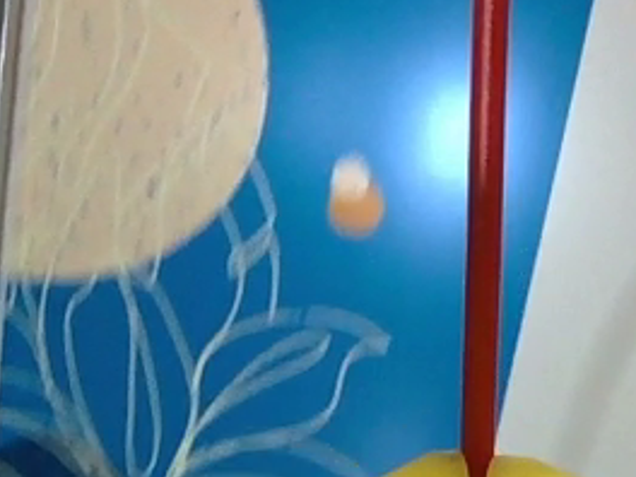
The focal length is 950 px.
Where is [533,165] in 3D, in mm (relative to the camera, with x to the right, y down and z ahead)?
(94, -32, 403)

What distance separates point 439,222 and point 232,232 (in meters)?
0.10

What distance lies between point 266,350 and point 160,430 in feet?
0.24

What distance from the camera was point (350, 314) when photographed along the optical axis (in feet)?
1.47

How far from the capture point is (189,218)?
458 millimetres

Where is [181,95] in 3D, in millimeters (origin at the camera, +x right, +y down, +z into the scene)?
(-61, -66, 443)

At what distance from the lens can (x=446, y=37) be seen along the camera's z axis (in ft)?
1.31

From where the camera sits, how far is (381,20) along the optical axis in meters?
0.41

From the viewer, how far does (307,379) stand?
463mm

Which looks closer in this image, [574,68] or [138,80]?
[574,68]

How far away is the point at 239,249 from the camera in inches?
17.90

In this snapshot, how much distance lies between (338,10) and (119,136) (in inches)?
4.78

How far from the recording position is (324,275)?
44.6 cm

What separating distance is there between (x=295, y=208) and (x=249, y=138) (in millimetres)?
38

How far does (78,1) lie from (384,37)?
0.470 feet

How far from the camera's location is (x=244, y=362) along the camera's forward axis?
47.0 cm

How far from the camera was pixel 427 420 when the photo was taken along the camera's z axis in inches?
17.75

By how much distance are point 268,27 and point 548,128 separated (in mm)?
131

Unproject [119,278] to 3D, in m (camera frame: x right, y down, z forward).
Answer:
(-0.093, 0.018, 0.477)
